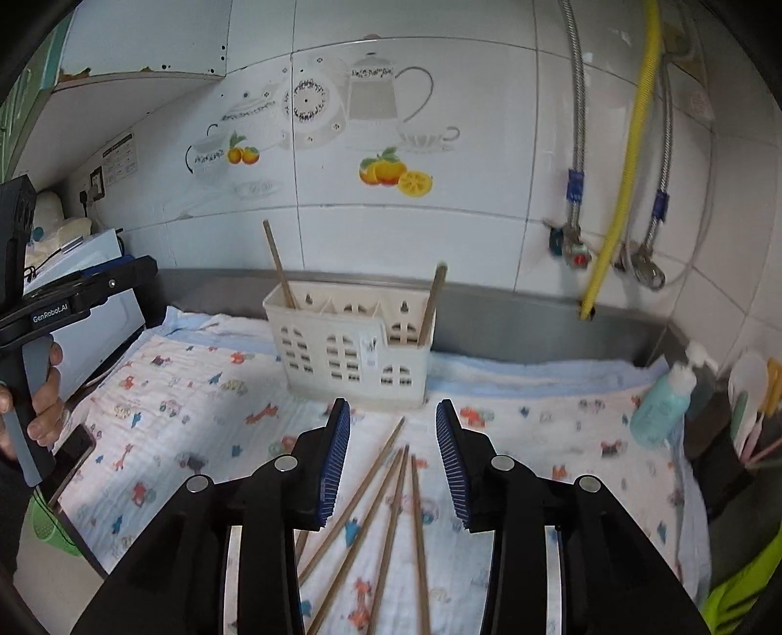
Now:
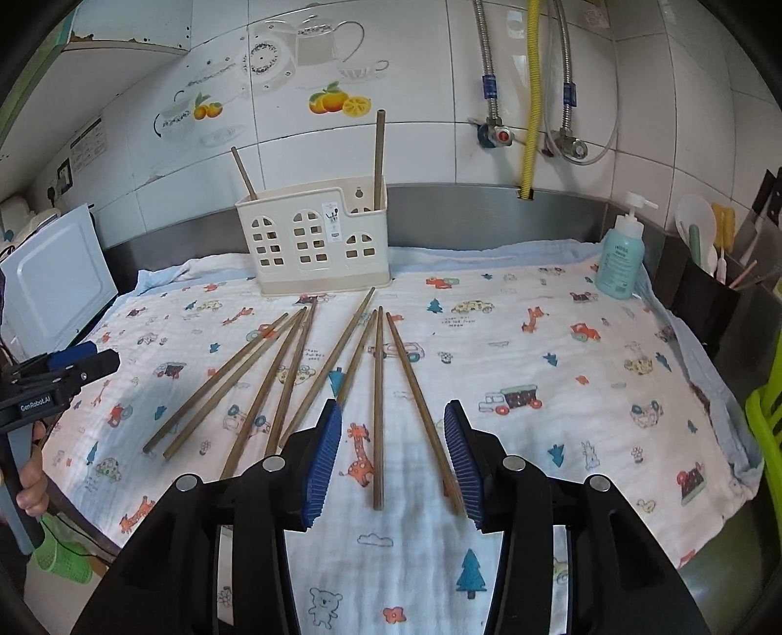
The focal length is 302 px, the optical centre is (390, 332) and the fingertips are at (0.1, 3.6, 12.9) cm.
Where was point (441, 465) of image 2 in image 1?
[424, 626]
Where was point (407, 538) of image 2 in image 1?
out of view
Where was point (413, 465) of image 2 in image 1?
[402, 622]
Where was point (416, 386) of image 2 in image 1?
[422, 551]
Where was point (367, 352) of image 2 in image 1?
[385, 503]
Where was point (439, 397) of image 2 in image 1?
[440, 566]
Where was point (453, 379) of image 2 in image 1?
[458, 549]
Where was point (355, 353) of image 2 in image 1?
[373, 503]
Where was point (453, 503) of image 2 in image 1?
out of view
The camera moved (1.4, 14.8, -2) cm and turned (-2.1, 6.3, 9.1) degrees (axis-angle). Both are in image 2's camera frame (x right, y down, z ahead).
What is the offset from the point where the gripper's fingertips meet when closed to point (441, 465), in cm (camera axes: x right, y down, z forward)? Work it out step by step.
Same point in image 1: (424, 626)
Lens distortion: too large to triangulate
Depth ~ 19.7 cm
Right of the camera ~ 3.6 cm
Down from the camera ~ 9.4 cm
From the fingertips = (right, down, depth) - fingertips = (3.6, 9.4, 19.7) - (0.1, 3.6, 12.9) = (3.5, 5.8, 6.8) cm
Between the fingers? no
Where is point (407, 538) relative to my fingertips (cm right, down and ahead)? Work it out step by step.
Same point in image 1: out of view, so can't triangulate
Depth ~ 15.7 cm
Right of the camera ~ 1.1 cm
Down from the camera ~ 12.9 cm
From the fingertips = (right, down, depth) - fingertips = (1.1, 12.9, 15.7) - (0.1, 3.6, 12.9) = (1.0, 9.3, 2.8) cm
Between the fingers? no
